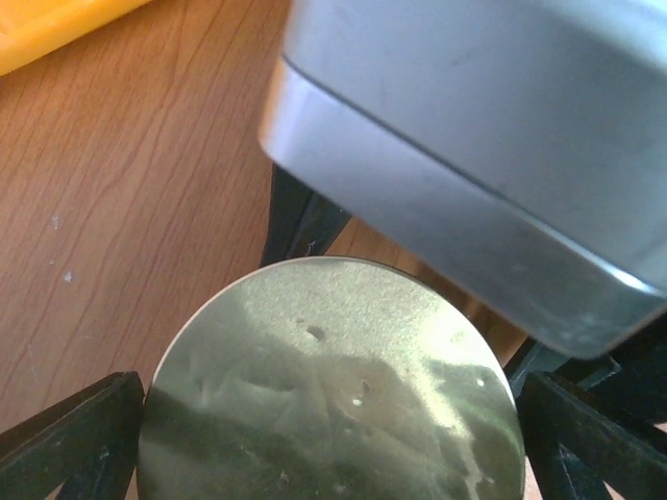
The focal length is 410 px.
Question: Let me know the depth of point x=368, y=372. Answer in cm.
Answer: about 8.8 cm

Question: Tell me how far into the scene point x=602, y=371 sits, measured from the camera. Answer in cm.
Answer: about 9.3 cm

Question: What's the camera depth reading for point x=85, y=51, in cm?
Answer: about 18.3 cm

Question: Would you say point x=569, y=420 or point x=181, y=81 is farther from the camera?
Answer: point x=181, y=81

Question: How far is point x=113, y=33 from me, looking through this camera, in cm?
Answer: about 18.4 cm

